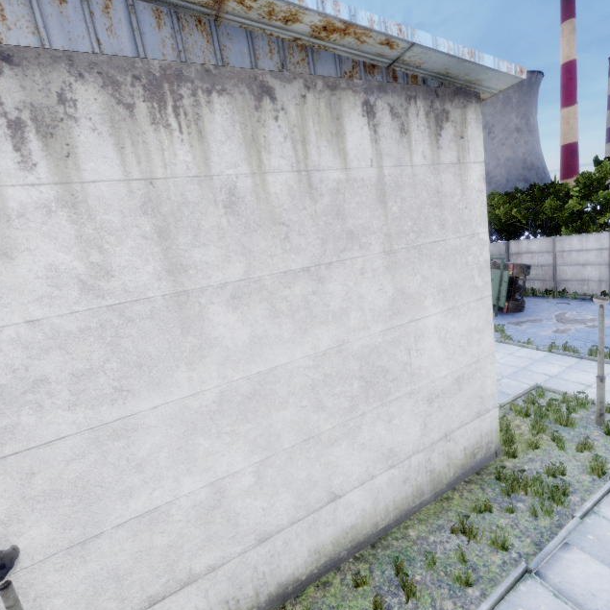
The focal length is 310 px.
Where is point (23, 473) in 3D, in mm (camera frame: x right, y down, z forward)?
(-3096, 1849, 3382)

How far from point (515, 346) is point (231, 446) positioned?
533 inches

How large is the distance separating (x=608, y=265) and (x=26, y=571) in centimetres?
2538

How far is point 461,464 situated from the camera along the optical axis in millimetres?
6763

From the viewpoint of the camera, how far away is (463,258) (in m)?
6.20

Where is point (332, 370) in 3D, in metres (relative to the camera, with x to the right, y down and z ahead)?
(0.46, 1.07, 5.05)

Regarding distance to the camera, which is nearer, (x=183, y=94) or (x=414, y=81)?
(x=183, y=94)

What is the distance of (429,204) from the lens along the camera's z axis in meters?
5.66

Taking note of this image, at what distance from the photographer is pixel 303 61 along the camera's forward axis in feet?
14.3

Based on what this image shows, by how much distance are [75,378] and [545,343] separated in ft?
52.8

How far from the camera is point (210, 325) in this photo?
162 inches

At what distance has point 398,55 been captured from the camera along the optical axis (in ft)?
15.4

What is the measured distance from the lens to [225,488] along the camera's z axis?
4416 millimetres

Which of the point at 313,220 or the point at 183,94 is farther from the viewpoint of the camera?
the point at 313,220

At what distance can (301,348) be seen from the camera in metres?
4.76

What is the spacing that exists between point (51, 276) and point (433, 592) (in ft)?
22.9

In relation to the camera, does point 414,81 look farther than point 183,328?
Yes

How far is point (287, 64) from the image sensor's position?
4.27 meters

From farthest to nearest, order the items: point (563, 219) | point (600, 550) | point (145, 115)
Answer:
1. point (563, 219)
2. point (600, 550)
3. point (145, 115)

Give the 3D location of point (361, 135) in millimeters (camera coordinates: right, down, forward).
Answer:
(901, -2690, 4893)

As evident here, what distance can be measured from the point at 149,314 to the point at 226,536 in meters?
3.43

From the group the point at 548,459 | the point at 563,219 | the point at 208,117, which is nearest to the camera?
the point at 208,117

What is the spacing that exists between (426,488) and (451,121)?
721 cm
